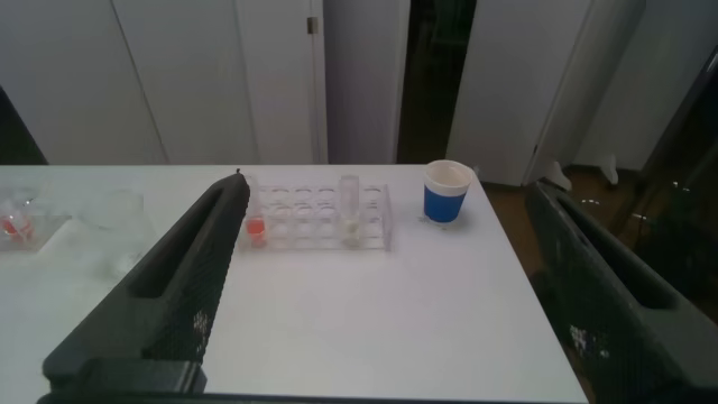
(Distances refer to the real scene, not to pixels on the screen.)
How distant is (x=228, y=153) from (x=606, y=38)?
1.637 m

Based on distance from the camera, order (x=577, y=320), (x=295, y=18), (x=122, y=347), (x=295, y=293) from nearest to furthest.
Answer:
(x=122, y=347), (x=577, y=320), (x=295, y=293), (x=295, y=18)

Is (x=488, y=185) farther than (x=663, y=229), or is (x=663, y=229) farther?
(x=488, y=185)

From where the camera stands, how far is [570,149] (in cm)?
186.9

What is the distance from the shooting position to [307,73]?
1.098 meters

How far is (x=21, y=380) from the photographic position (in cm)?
41.2

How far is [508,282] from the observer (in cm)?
53.1

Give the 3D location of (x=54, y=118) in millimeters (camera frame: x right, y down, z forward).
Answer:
(-1119, -325, 1337)

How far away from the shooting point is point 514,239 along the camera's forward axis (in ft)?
5.231

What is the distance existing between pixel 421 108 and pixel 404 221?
6.879 ft

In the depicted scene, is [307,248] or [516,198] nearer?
[307,248]

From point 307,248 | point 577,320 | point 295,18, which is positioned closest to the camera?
point 577,320

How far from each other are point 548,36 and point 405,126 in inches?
42.89

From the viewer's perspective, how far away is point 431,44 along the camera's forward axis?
257.7cm

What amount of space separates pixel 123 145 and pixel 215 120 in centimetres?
40.1

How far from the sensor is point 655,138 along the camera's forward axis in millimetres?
1825

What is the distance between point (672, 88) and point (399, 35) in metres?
1.432

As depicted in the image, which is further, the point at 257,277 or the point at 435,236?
the point at 435,236

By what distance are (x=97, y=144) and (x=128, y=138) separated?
0.117 meters

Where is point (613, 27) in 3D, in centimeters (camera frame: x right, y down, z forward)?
(103.3, -71.7, 144.7)

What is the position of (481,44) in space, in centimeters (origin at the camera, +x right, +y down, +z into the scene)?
(50.5, -64.8, 145.4)

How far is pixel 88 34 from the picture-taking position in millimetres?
1228

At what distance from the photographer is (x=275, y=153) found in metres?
1.467
